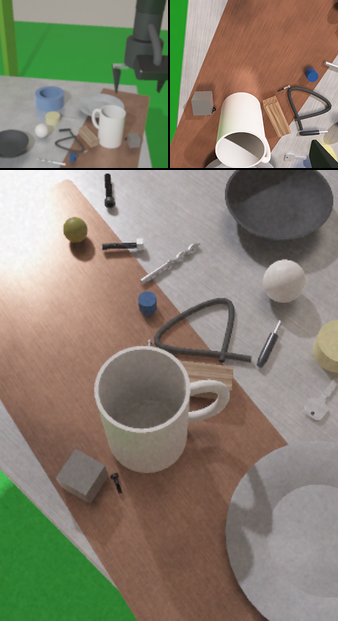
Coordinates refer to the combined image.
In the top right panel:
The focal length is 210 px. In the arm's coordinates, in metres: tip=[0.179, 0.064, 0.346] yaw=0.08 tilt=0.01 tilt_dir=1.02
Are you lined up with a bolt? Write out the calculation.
Bolt: pixel (284, 88)
Going straight down, the gripper lands at: (235, 32)
Error right in the picture ≈ 0.084 m
Error up in the picture ≈ -0.099 m
Picture right, in the arm's axes = (cos(yaw), sin(yaw)) = (cos(0.08), sin(0.08)) = (0.997, 0.080)
Picture up, in the arm's axes = (-sin(yaw), cos(yaw)) = (-0.080, 0.997)
Move = error right × picture right + error up × picture up = 0.084 × (0.997, 0.080) + (-0.099) × (-0.080, 0.997) = (0.092, -0.092) m
Goal = tip + move = (0.179, 0.064) + (0.092, -0.092) = (0.271, -0.028) m
Distance to move = √(0.092² + (-0.092)²) = 0.130 m
Lined up (within 0.02 m)? 0.130 ≥ 0.02, so no
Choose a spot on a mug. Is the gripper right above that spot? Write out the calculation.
Mug: pixel (241, 144)
Going straight down, the gripper lands at: (235, 32)
Error right in the picture ≈ 0.009 m
Error up in the picture ≈ -0.180 m
Picture right, in the arm's axes = (cos(yaw), sin(yaw)) = (cos(0.08), sin(0.08)) = (0.997, 0.080)
Picture up, in the arm's axes = (-sin(yaw), cos(yaw)) = (-0.080, 0.997)
Move = error right × picture right + error up × picture up = 0.009 × (0.997, 0.080) + (-0.180) × (-0.080, 0.997) = (0.023, -0.179) m
Goal = tip + move = (0.179, 0.064) + (0.023, -0.179) = (0.202, -0.115) m
Distance to move = √(0.023² + (-0.179)²) = 0.180 m
Lined up (within 0.02 m)? 0.180 ≥ 0.02, so no
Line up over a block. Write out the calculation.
Block: pixel (202, 102)
Going straight down, the gripper lands at: (235, 32)
Error right in the picture ≈ -0.056 m
Error up in the picture ≈ -0.112 m
Picture right, in the arm's axes = (cos(yaw), sin(yaw)) = (cos(0.08), sin(0.08)) = (0.997, 0.080)
Picture up, in the arm's axes = (-sin(yaw), cos(yaw)) = (-0.080, 0.997)
Move = error right × picture right + error up × picture up = -0.056 × (0.997, 0.080) + (-0.112) × (-0.080, 0.997) = (-0.047, -0.116) m
Goal = tip + move = (0.179, 0.064) + (-0.047, -0.116) = (0.132, -0.052) m
Distance to move = √((-0.047)² + (-0.116)²) = 0.125 m
Lined up before moving (within 0.02 m)? 0.125 ≥ 0.02, so no
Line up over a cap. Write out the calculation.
Cap: pixel (311, 75)
Going straight down, the gripper lands at: (235, 32)
Error right in the picture ≈ 0.126 m
Error up in the picture ≈ -0.067 m
Picture right, in the arm's axes = (cos(yaw), sin(yaw)) = (cos(0.08), sin(0.08)) = (0.997, 0.080)
Picture up, in the arm's axes = (-sin(yaw), cos(yaw)) = (-0.080, 0.997)
Move = error right × picture right + error up × picture up = 0.126 × (0.997, 0.080) + (-0.067) × (-0.080, 0.997) = (0.131, -0.057) m
Goal = tip + move = (0.179, 0.064) + (0.131, -0.057) = (0.310, 0.007) m
Distance to move = √(0.131² + (-0.057)²) = 0.143 m
Lined up before moving (within 0.02 m)? 0.143 ≥ 0.02, so no
